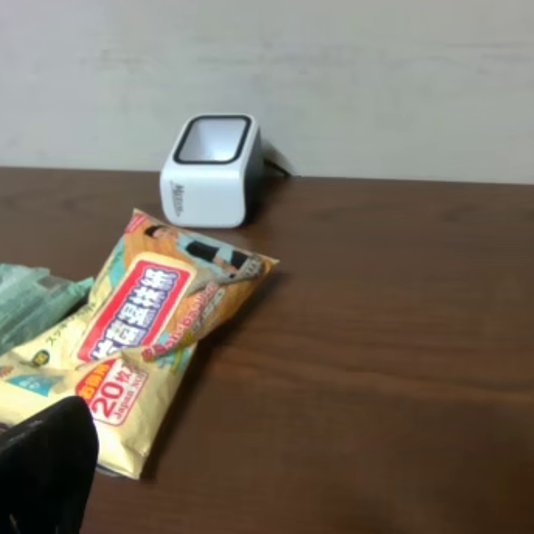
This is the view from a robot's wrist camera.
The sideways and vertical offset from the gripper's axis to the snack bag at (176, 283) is 4.5 inches left and 3.5 inches down.
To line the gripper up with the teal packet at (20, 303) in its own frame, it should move 9.3 inches left and 4.5 inches down.
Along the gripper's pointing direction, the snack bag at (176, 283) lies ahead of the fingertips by 9.1 inches.
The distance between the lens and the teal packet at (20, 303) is 14.4 inches.
